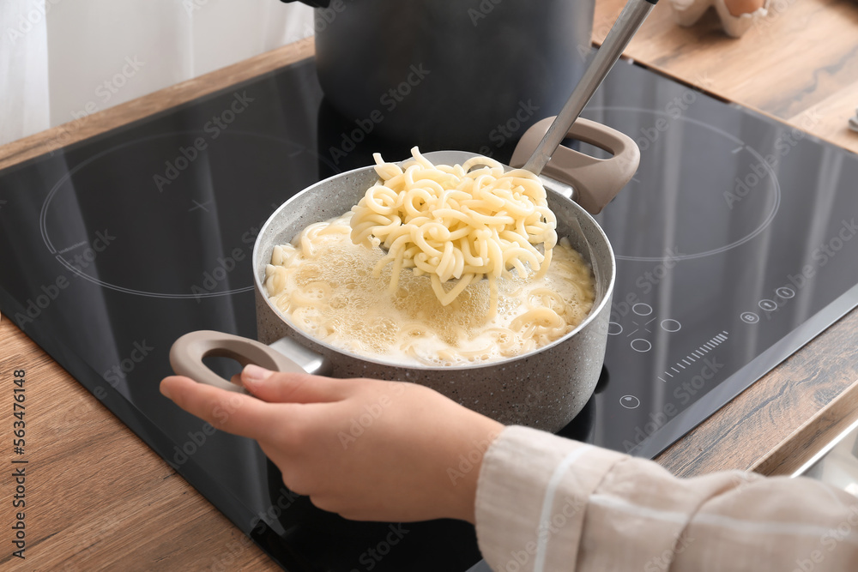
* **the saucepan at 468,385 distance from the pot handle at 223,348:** 13.3 centimetres.
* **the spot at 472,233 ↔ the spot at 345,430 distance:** 17.5 centimetres.
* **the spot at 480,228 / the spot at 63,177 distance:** 40.4 centimetres.
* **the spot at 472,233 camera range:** 72.4 centimetres.
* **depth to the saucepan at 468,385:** 64.9 centimetres.
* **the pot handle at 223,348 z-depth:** 65.0 centimetres.
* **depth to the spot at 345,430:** 60.0 centimetres.
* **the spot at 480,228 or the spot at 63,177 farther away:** The spot at 63,177.
